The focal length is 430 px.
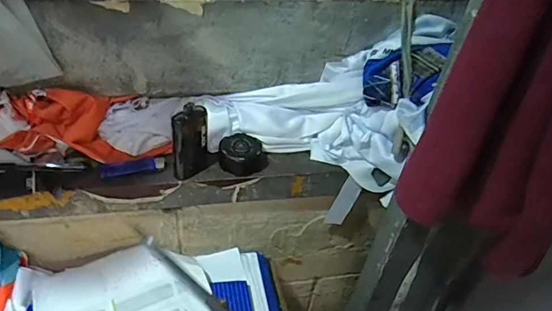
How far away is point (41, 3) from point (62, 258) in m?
0.345

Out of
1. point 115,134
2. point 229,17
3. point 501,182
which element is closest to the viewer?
point 501,182

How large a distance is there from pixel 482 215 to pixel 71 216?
482 millimetres

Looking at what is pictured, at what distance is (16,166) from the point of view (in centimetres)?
49.9

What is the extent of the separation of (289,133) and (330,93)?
0.076 m

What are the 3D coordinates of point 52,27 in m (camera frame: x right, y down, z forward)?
(-0.244, -0.139, 0.446)

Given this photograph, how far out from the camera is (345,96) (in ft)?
1.880

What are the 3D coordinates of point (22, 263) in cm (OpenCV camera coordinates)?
(-33.9, 14.4, 54.4)

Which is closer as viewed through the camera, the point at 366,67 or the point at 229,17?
the point at 229,17

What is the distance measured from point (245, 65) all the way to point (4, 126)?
0.995ft

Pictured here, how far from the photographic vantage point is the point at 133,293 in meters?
0.550

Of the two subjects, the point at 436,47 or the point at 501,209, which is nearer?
the point at 501,209

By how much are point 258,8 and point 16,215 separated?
38.3 cm

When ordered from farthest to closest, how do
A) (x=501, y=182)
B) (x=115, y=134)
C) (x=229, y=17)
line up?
1. (x=115, y=134)
2. (x=229, y=17)
3. (x=501, y=182)

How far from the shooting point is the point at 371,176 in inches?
23.40

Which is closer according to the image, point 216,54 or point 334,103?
point 216,54

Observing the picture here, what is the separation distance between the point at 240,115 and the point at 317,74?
0.383 ft

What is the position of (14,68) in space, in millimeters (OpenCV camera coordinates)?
(-298, -99, 462)

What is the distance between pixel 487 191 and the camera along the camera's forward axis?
17.49 inches

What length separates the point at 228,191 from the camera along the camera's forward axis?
1.814ft

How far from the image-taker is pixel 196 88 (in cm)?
55.3

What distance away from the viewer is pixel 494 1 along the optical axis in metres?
0.341

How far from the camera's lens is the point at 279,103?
581 millimetres
